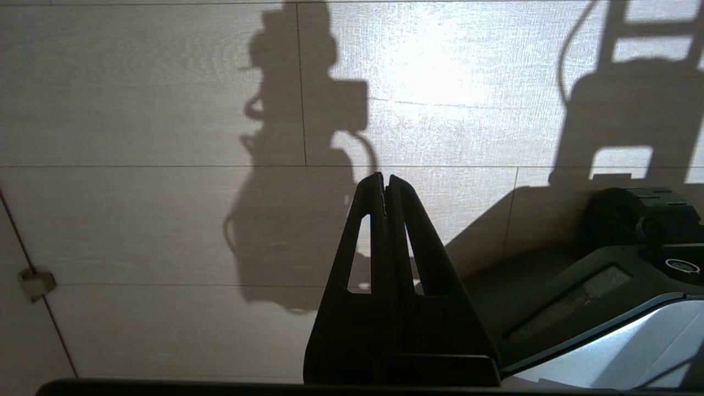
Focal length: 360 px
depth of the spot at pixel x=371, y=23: 42.4 centimeters.
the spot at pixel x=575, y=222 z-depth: 51.4 centimeters.
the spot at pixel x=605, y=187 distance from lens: 49.4 centimeters.
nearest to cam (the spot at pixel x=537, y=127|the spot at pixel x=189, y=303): The spot at pixel x=537, y=127.
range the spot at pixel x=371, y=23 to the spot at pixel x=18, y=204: 57.5 centimeters.
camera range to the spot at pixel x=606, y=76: 43.9 centimeters.
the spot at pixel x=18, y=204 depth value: 53.2 centimeters.
